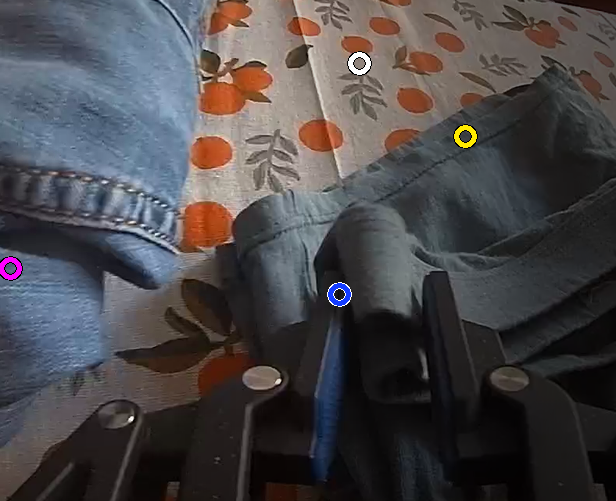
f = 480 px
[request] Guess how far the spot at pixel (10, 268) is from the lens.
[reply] 8.5 centimeters.
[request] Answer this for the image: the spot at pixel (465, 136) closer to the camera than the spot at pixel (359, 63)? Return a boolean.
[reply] True
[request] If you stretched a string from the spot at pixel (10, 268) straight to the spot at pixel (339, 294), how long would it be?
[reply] 7.3 centimeters.
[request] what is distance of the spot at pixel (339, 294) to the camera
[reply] 11.2 centimeters.
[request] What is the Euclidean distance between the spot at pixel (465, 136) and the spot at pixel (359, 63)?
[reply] 7.9 centimeters.
